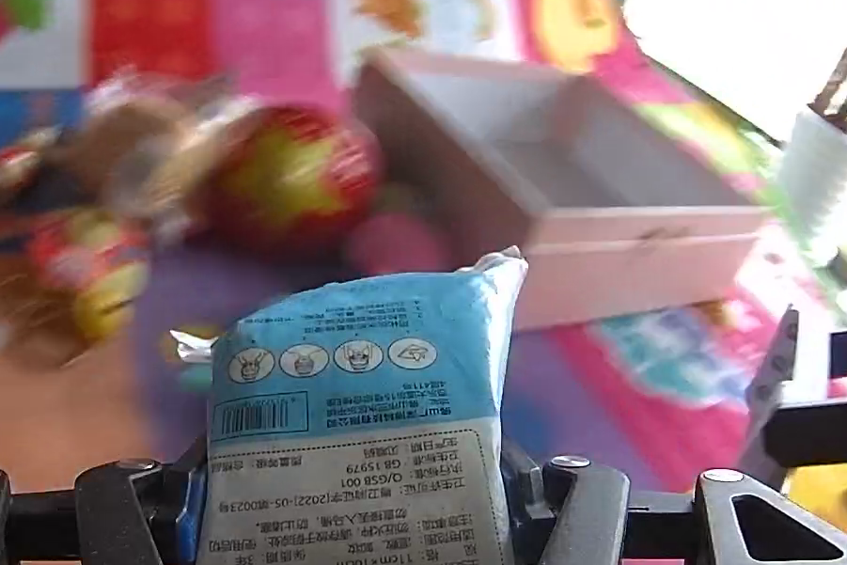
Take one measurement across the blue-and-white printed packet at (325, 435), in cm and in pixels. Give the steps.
Actual span ≈ 4.7 cm
Opposite edges: (208, 431), (500, 442)
Apparent span = √((500 − 208)² + (442 − 431)²) = 292 px
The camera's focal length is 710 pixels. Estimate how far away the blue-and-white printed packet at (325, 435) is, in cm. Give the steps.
Depth = focal length × actual span / apparent span = 710 × 4.7 / 292 = 11.4 cm
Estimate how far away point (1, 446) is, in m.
0.217
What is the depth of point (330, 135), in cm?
32.1
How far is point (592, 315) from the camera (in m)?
0.350
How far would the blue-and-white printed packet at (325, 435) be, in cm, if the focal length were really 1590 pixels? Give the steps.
Depth = focal length × actual span / apparent span = 1590 × 4.7 / 292 = 25.6 cm
